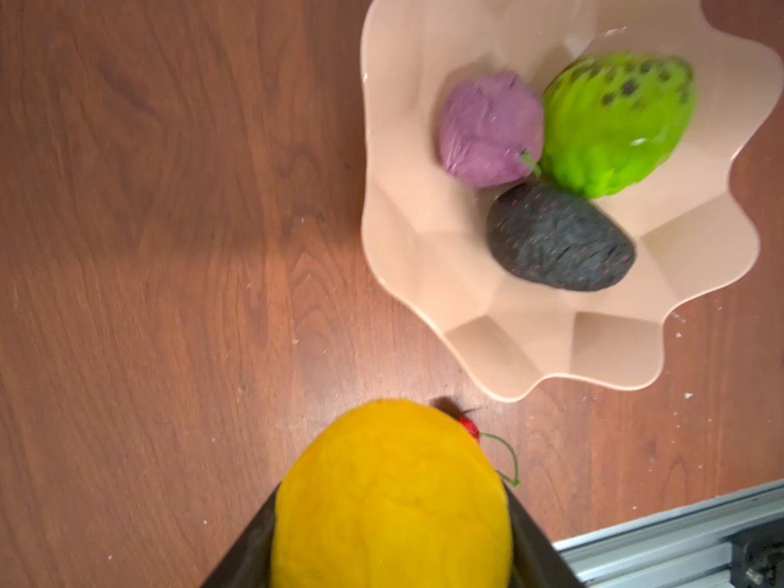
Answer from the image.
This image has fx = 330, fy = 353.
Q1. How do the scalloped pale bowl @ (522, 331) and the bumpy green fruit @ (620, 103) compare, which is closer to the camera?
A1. The bumpy green fruit

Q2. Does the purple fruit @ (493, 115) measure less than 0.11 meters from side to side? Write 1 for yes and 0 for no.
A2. 1

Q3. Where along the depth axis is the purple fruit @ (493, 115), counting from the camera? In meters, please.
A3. About 0.171 meters

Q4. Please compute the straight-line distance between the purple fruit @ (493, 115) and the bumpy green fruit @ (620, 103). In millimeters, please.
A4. About 63 millimeters

